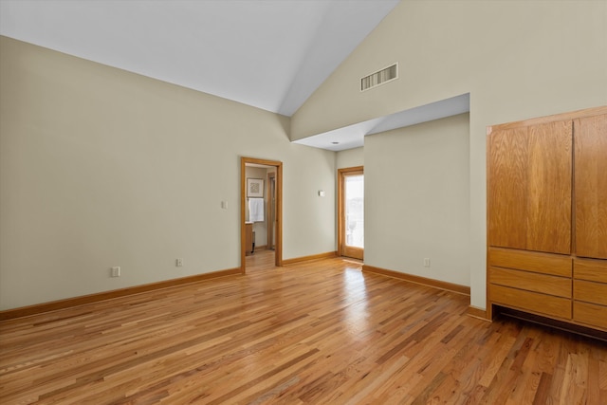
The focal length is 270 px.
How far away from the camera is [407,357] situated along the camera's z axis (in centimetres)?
228

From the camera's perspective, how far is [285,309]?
3.33m

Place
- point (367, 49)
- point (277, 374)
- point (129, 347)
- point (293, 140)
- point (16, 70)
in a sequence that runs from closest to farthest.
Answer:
point (277, 374), point (129, 347), point (16, 70), point (367, 49), point (293, 140)

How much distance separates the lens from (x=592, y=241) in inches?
93.7

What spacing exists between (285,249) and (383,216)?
2.11m

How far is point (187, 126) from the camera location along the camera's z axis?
4371 millimetres

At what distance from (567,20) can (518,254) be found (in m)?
2.24

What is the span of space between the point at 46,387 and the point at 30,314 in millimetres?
1798

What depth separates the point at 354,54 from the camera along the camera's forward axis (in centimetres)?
437

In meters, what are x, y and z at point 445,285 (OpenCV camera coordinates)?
(2.11, 1.24, 4.06)

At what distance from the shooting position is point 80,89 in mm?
3490

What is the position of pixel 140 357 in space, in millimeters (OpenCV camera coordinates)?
(-1393, 1324, 2332)

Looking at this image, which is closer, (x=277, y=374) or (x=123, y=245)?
(x=277, y=374)

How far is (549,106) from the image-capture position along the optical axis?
8.61ft

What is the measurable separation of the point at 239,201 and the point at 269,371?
3281mm

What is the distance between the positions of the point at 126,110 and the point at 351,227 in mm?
4815

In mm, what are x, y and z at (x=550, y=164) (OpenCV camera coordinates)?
(2327, -357, 2564)

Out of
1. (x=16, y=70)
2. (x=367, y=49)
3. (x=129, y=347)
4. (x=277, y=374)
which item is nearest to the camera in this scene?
(x=277, y=374)

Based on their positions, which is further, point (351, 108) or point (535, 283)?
point (351, 108)

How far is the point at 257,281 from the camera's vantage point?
15.1 feet

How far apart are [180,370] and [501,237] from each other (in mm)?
3289

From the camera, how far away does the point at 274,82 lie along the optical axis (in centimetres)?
476

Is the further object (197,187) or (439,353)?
(197,187)
